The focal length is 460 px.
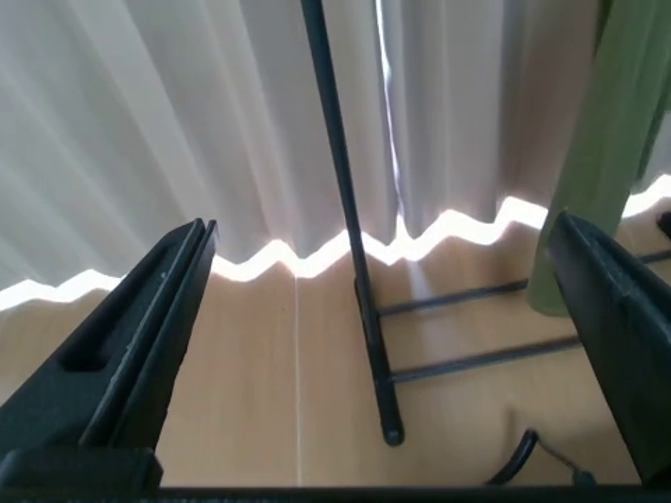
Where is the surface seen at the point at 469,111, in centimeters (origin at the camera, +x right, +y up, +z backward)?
(24.4, 25.7, -82.3)

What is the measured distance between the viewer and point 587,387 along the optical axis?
2.763ft

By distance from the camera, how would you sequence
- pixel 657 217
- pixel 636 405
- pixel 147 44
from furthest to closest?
1. pixel 657 217
2. pixel 147 44
3. pixel 636 405

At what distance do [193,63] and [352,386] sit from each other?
2.158 ft

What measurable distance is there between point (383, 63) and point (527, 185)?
440 millimetres

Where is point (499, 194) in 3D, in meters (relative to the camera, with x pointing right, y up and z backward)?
(0.362, 0.126, -0.992)

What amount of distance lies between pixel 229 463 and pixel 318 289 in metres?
0.41

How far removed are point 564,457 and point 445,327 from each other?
319 millimetres

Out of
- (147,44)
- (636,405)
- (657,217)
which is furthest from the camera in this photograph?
(657,217)

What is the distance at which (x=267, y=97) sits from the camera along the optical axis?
2.530ft

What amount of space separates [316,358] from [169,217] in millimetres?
435

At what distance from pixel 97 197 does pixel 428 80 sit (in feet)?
2.21

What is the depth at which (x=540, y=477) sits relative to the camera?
0.77 m

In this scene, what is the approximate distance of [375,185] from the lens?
36.66 inches

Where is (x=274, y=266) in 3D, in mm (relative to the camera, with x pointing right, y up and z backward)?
(-151, -36, -1142)

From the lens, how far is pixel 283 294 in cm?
108.7

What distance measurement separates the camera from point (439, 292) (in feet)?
3.34

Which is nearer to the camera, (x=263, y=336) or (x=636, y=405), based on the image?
(x=636, y=405)

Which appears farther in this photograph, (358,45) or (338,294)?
(338,294)

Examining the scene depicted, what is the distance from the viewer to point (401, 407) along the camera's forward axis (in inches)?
34.62

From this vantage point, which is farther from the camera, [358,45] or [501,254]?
[501,254]

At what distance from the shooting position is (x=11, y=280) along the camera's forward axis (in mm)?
1094

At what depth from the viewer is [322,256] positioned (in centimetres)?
110.5
